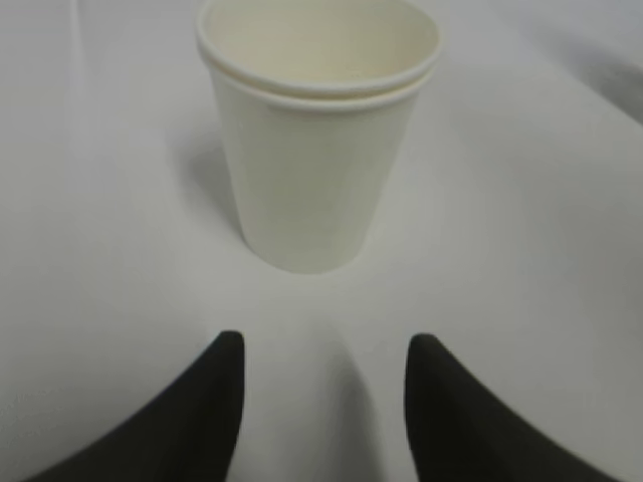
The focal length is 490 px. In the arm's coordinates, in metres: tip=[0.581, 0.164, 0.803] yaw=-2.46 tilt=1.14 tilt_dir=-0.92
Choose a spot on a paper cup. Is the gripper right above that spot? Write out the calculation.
Paper cup: at (319, 185)
Going straight down, the gripper lands at: (320, 418)
Offset right in the image ≈ -0.004 m
Offset up in the image ≈ 0.047 m
Image right, in the arm's axes = (cos(yaw), sin(yaw)) = (cos(-2.46), sin(-2.46)) = (-0.777, -0.630)
Image up, in the arm's axes = (-sin(yaw), cos(yaw)) = (0.630, -0.777)
Move = offset right × image right + offset up × image up = -0.004 × (-0.777, -0.630) + 0.047 × (0.630, -0.777) = (0.033, -0.034) m
Target = tip + move = (0.581, 0.164) + (0.033, -0.034) = (0.614, 0.130) m
Distance to move = √(0.033² + (-0.034)²) = 0.047 m
Lined up (within 0.02 m)? 0.047 ≥ 0.02, so no
